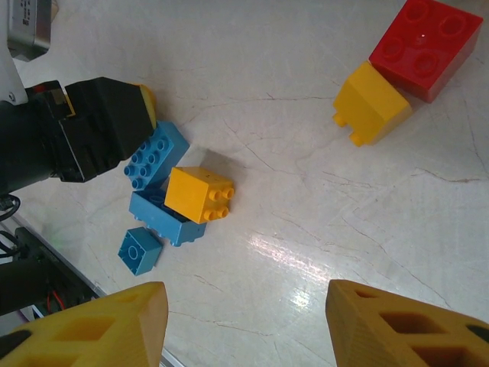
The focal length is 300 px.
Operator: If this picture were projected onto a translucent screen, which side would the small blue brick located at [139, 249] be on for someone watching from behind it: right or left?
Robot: right
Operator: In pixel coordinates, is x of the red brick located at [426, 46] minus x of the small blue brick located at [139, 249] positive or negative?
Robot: positive
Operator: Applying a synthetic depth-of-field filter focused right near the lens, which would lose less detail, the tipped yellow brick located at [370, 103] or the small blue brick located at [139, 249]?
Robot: the tipped yellow brick
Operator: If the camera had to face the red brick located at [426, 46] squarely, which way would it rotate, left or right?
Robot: right
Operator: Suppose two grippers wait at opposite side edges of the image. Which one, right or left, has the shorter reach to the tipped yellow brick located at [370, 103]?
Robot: right
